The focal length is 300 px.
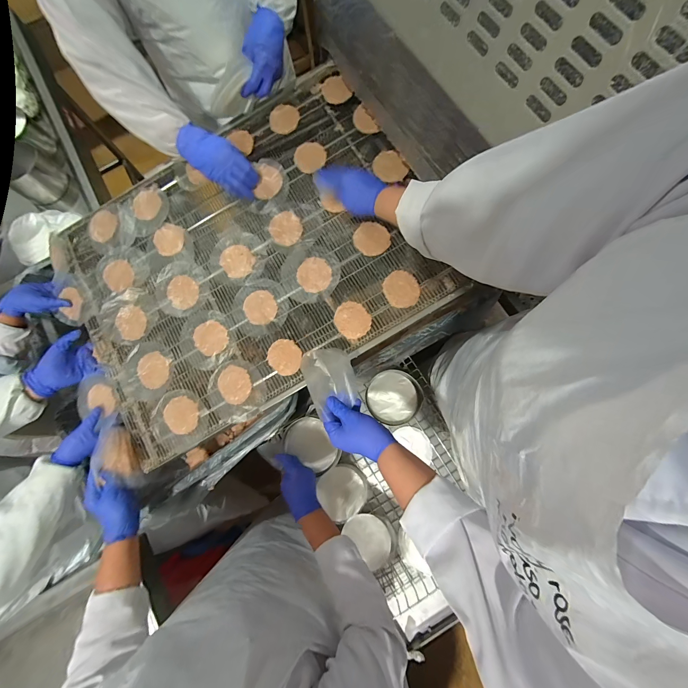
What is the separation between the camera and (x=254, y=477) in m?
1.174

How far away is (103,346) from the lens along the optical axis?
68.8cm

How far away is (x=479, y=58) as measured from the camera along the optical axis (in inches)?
14.88

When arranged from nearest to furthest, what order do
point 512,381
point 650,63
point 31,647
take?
point 512,381 → point 650,63 → point 31,647

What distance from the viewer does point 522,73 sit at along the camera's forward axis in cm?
35.1

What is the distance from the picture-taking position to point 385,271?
24.76 inches

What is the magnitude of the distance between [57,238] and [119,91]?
1.274 feet

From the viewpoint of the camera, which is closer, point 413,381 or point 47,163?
point 413,381

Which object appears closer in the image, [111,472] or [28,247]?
[111,472]

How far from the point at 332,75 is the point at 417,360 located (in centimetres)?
106.2

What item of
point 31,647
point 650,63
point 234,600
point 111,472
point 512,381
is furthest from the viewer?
point 31,647

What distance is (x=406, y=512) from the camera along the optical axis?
389 millimetres

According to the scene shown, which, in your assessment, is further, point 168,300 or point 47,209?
point 47,209

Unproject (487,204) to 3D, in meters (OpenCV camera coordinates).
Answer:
(0.172, -0.167, 0.364)

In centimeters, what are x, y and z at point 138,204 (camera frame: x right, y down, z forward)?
(-48.1, -32.5, 71.1)

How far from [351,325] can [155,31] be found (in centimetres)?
71.1

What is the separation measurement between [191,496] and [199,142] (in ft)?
2.750

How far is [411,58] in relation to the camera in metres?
0.453

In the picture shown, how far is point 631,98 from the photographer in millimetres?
216

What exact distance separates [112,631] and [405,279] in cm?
81.3

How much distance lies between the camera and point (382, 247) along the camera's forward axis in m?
0.624

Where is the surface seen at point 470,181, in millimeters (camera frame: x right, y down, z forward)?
(154, -197, 369)

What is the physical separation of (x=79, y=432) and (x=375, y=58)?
0.905m
